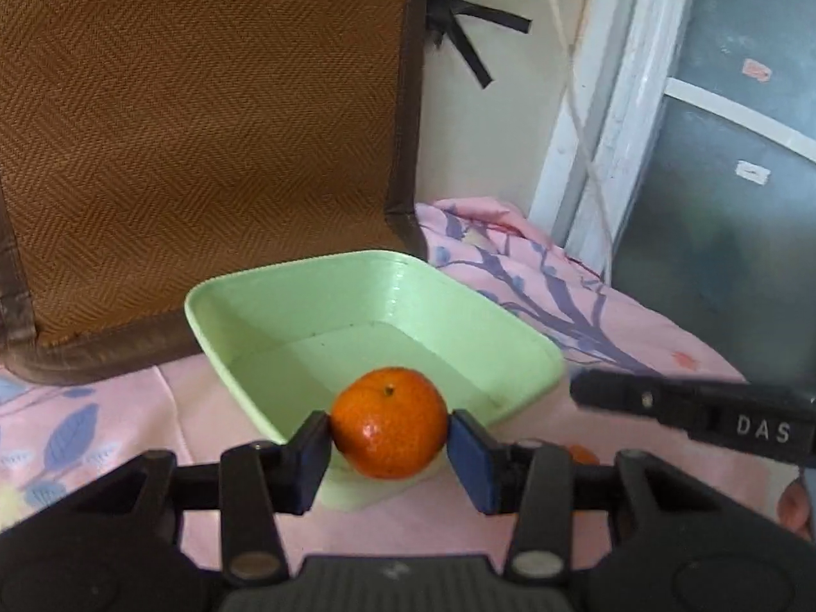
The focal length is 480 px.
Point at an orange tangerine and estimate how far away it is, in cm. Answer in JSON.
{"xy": [389, 422], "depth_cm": 13.6}
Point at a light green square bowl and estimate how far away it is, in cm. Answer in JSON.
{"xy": [282, 306], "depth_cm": 30.0}
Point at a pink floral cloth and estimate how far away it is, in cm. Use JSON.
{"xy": [32, 448], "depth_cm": 18.9}
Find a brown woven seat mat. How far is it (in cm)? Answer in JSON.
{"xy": [179, 114], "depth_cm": 28.1}
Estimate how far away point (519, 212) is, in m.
0.552
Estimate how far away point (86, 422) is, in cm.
21.5
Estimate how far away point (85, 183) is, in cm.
26.2
